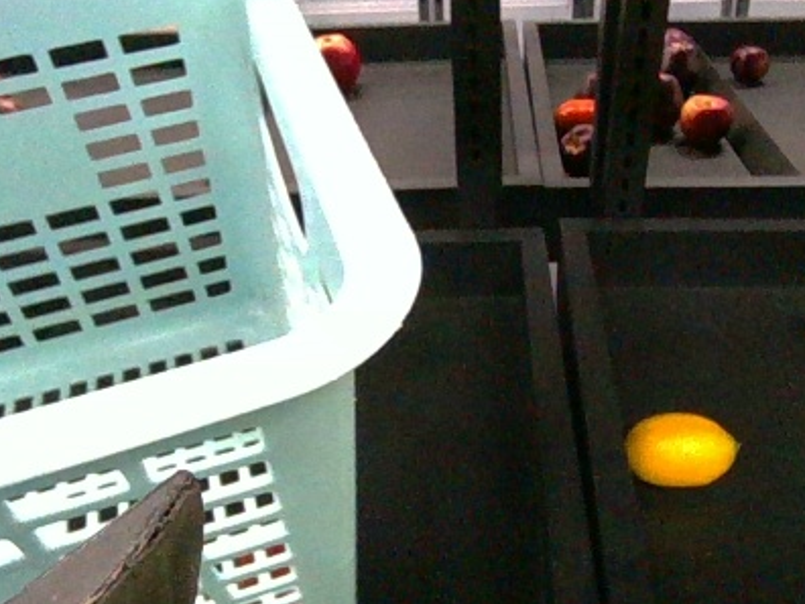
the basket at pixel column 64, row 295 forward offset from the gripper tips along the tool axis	29.5 centimetres
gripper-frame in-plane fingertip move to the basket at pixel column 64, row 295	22.0 centimetres left; 12.8 centimetres down
